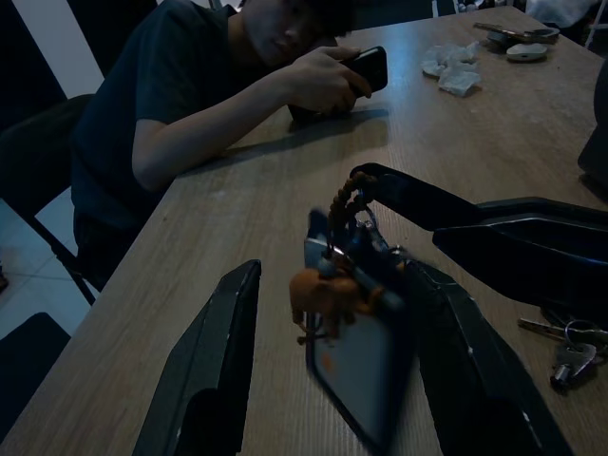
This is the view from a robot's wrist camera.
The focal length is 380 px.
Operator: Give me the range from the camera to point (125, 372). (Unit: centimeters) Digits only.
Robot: 32.1
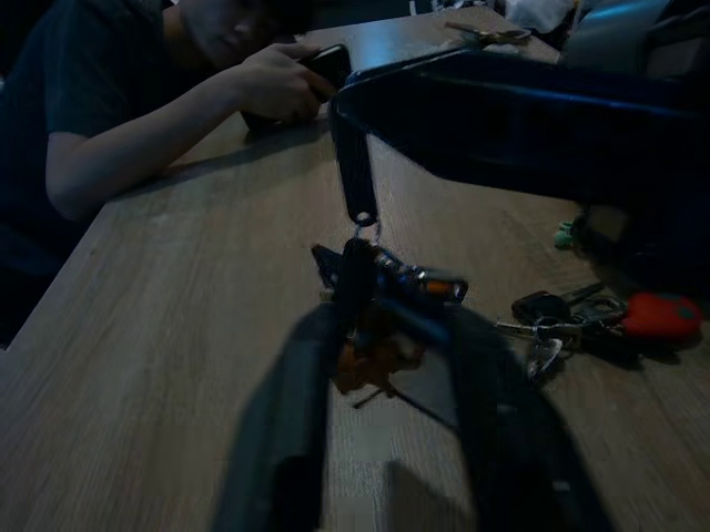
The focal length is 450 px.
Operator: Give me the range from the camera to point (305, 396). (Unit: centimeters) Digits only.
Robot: 7.1
